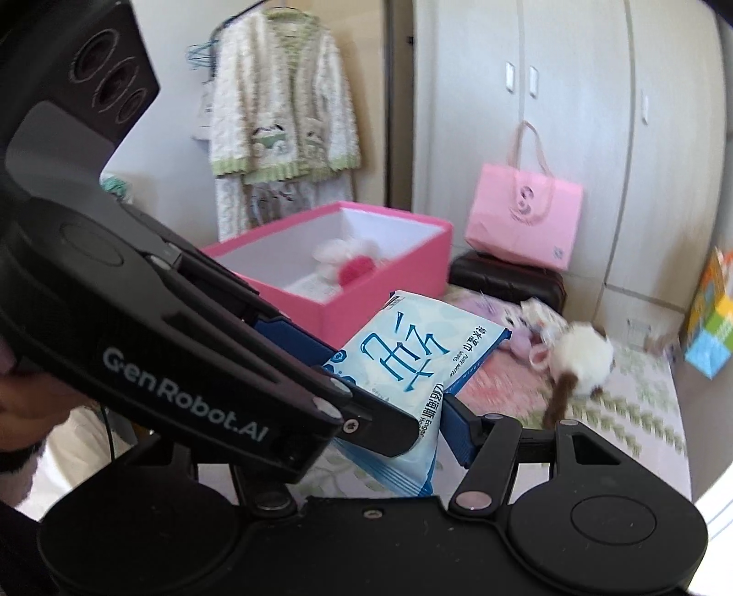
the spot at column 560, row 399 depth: 28.1 cm
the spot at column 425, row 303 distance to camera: 18.4 cm
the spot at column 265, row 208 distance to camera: 159.1 cm
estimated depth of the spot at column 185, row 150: 126.2 cm
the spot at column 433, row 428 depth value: 12.8 cm
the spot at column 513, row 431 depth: 8.8 cm
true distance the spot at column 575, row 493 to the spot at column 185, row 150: 173.0 cm
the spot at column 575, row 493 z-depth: 5.0 cm
